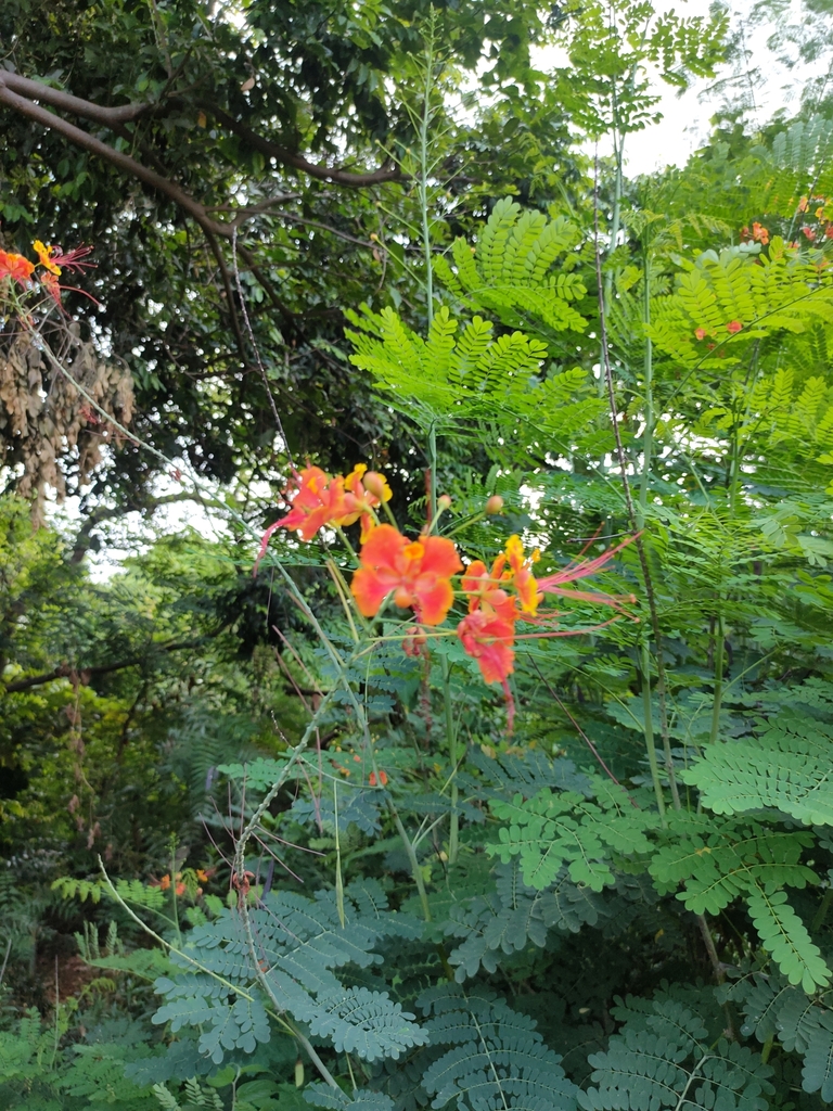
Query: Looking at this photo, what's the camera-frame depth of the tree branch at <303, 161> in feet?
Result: 8.4 feet
